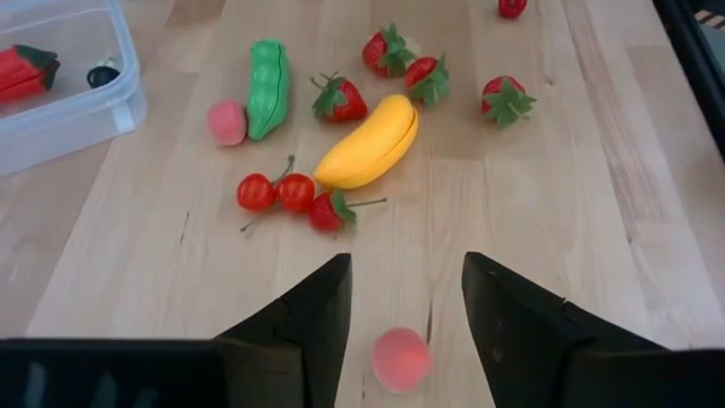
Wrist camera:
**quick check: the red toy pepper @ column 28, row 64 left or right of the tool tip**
Left.

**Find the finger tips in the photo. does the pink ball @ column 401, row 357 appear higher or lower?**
Lower.

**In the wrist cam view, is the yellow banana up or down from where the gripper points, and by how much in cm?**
0.7 cm up.

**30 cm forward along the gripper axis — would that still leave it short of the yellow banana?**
No.

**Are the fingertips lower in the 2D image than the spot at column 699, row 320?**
No.

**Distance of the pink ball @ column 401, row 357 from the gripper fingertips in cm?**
10.1 cm.

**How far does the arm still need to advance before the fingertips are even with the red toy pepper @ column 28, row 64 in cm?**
19.2 cm.

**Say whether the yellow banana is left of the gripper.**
Yes.

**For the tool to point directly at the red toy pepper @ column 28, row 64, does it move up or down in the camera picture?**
Up.

